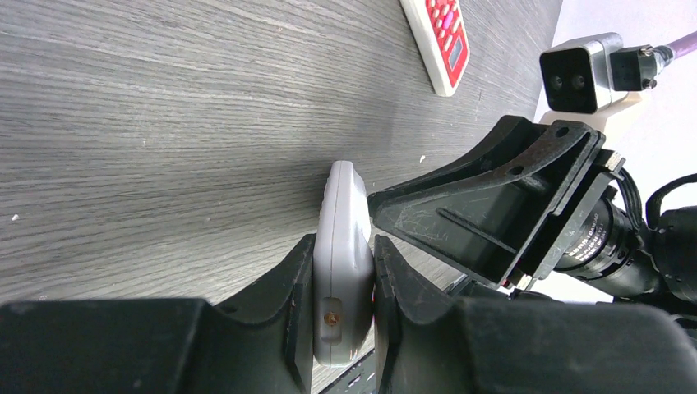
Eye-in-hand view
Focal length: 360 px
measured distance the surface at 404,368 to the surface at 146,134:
5 inches
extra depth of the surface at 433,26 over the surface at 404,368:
8 inches
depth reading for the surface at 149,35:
5 inches
